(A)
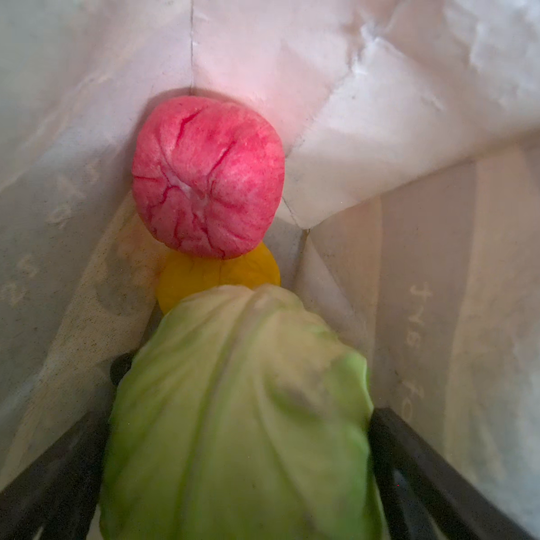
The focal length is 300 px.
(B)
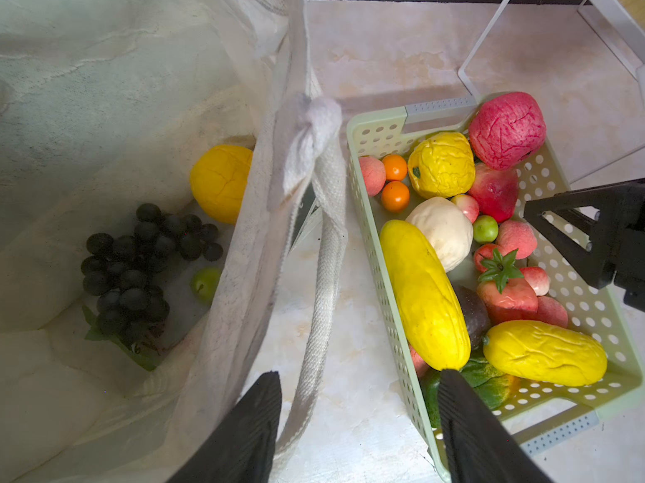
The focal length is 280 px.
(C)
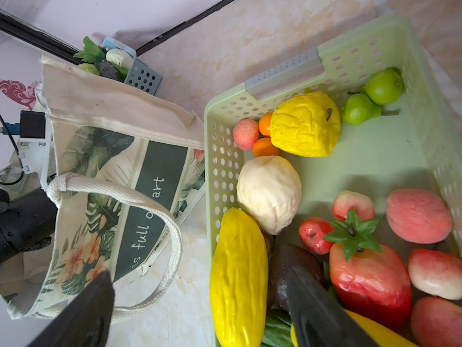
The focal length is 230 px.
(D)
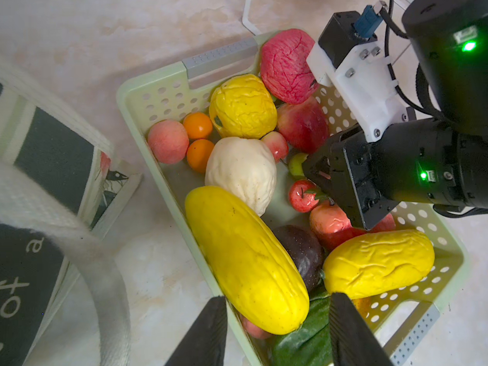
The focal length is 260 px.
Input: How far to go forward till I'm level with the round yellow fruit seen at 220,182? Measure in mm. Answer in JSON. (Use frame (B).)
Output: {"value_mm": 175}
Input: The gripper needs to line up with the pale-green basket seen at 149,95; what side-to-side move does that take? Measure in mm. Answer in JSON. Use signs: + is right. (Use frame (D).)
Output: {"right_mm": -112}
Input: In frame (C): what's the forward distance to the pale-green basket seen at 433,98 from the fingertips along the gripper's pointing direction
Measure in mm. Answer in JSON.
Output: {"value_mm": 93}
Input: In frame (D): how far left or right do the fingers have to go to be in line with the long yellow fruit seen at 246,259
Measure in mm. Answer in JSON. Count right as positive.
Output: {"right_mm": -19}
